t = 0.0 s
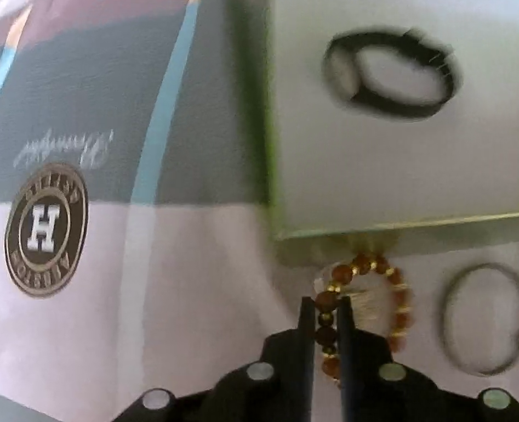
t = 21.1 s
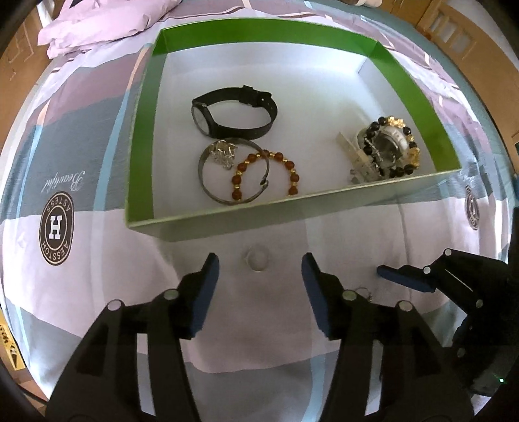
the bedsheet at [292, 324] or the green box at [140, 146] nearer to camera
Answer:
green box
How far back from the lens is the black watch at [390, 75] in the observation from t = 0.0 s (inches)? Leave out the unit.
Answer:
7.3
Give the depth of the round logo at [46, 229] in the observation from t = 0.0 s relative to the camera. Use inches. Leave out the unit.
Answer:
7.2
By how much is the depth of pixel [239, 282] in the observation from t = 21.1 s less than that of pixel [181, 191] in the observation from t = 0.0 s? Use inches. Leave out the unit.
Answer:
1.5
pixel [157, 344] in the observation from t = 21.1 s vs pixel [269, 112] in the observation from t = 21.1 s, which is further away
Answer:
pixel [269, 112] in the observation from t = 21.1 s
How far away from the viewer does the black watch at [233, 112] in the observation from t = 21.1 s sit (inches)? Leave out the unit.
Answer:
7.1
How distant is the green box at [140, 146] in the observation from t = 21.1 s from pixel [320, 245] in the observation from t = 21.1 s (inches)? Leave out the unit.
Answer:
5.9
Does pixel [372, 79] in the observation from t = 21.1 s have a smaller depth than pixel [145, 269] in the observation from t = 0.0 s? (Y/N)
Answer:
N
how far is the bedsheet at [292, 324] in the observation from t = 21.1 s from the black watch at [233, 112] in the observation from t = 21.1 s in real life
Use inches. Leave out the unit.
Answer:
7.8
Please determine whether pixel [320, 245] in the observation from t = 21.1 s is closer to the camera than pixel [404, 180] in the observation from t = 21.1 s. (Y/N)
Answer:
N
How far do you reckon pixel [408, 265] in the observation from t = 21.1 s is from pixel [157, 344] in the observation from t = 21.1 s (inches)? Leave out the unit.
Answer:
7.4
